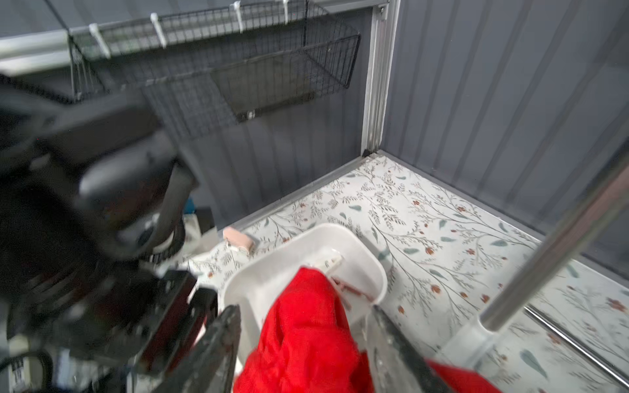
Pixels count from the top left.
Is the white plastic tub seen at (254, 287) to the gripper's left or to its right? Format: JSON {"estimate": "left"}
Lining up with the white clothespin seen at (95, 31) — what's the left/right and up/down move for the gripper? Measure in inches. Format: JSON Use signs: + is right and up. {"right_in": -11.1, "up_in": 5.4}
